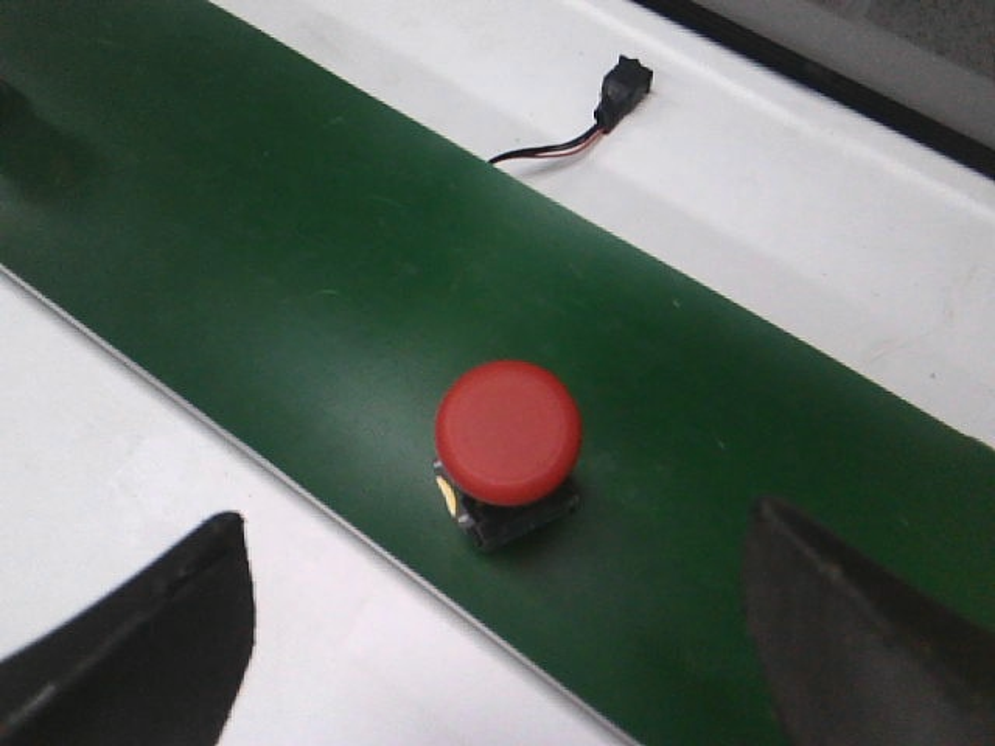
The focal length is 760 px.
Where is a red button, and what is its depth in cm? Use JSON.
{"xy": [509, 418], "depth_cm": 21.1}
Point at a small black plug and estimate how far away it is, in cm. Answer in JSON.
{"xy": [627, 84], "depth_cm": 40.2}
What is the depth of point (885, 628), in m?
0.078
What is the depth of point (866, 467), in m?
0.265
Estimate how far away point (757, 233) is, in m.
0.383
